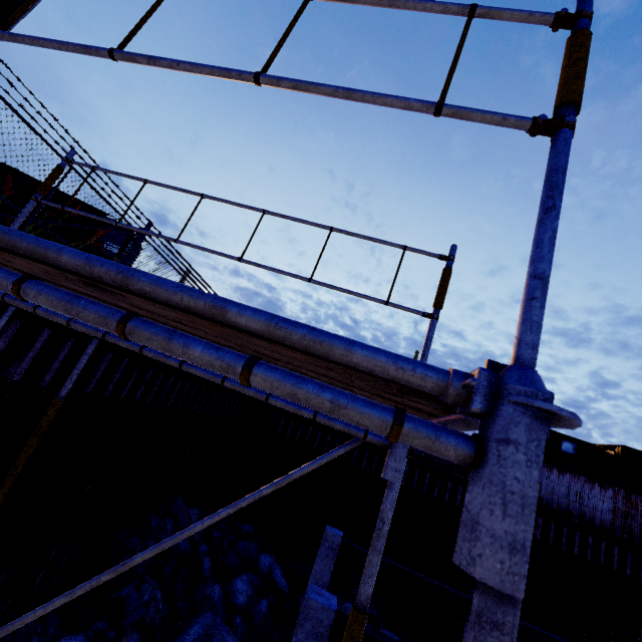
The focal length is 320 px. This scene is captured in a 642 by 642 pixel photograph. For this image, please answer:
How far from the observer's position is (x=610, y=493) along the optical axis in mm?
16453

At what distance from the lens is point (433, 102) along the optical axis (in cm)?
98

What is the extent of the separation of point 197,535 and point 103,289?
13.6m

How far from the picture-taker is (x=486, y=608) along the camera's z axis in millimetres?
554

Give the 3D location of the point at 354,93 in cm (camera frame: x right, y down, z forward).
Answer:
(11, -73, 103)

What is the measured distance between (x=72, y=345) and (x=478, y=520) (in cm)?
725

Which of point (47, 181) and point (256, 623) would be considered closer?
point (47, 181)

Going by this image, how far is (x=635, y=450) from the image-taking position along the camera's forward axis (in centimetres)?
1916

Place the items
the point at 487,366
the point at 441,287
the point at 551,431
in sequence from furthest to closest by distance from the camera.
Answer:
1. the point at 551,431
2. the point at 441,287
3. the point at 487,366

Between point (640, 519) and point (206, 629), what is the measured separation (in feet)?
66.9

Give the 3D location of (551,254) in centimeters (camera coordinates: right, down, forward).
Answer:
(55, -16, 77)

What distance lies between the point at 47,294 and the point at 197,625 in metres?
11.8

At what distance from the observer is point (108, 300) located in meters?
1.75

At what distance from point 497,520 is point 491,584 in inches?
3.8

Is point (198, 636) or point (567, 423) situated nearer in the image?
point (567, 423)

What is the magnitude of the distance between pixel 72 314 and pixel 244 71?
96 centimetres

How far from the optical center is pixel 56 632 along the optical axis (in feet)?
22.0

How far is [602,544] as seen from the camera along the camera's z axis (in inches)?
542

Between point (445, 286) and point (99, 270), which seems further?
point (445, 286)

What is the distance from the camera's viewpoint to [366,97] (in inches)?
40.2

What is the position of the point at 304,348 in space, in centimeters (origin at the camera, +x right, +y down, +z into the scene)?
(-4, 7, 76)

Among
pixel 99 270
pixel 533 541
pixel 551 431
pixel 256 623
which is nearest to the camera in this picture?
pixel 99 270

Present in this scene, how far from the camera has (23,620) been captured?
1926mm
